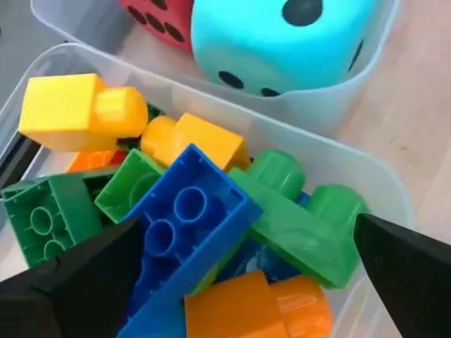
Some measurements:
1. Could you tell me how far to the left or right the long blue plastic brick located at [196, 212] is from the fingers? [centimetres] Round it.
left by 2 cm
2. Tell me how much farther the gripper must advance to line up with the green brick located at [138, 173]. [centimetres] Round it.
3 cm
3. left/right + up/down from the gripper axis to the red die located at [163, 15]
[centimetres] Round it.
left by 5 cm / up by 8 cm
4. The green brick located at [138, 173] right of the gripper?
no
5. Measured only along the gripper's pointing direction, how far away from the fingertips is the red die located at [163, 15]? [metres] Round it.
0.12 m
